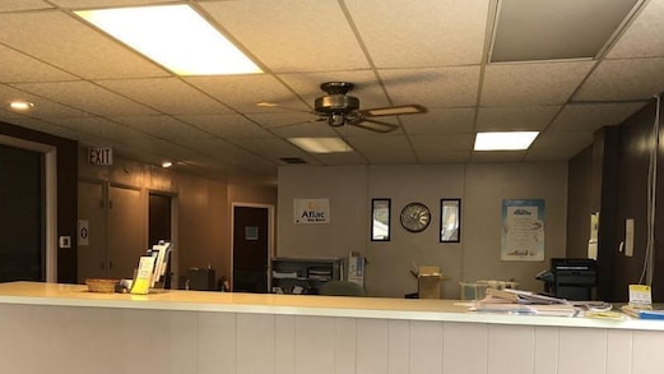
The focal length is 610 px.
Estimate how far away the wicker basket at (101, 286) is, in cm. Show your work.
Opposite edges: (85, 283), (118, 284)
Actual span ≈ 17.9 cm
Span in the image = sqrt((118 - 85)^2 + (284 - 283)^2) = 33 px
Distance from the camera = focal length * actual span / span in the image = 610 * 17.9 / 33 = 330.9 cm
